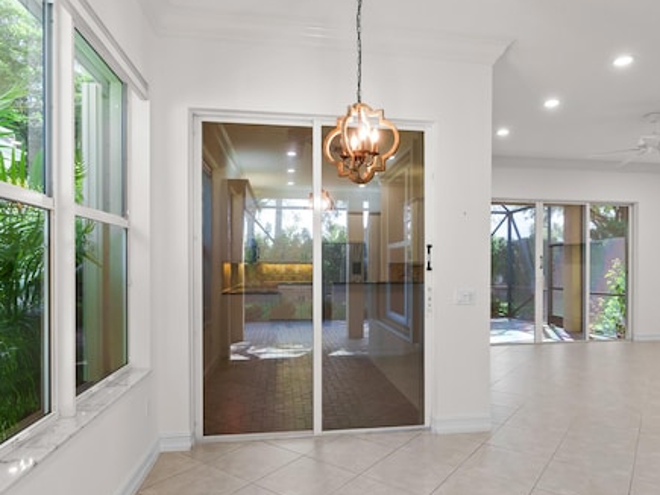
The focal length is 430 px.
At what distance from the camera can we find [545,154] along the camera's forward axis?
662cm

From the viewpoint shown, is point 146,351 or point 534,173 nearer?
point 146,351

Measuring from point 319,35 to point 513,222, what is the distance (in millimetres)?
5234

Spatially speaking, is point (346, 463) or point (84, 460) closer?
point (84, 460)

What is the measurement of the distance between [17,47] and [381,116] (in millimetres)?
1635

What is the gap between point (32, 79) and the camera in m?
1.89

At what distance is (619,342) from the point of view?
6.78 m

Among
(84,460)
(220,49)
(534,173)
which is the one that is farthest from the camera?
(534,173)

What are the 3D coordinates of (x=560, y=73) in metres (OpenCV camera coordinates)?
(2.09, -1.57, 3.84)

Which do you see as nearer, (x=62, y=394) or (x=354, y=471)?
(x=62, y=394)

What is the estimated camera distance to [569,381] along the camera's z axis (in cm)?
454

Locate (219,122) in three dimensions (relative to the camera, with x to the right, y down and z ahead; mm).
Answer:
(-781, -891, 3219)

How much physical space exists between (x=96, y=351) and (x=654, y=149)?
5.82 meters

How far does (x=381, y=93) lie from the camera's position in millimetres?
3234

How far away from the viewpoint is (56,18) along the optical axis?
199 cm

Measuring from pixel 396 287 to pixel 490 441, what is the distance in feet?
4.30

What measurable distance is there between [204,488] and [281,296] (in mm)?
1301

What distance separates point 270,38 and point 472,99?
1.54 meters

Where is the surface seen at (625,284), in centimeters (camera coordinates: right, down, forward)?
(505, 64, 699)

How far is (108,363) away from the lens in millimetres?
2564

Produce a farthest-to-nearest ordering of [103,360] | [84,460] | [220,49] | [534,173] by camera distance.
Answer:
1. [534,173]
2. [220,49]
3. [103,360]
4. [84,460]

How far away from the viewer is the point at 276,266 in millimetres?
3214

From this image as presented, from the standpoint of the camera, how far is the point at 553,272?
7.00 meters
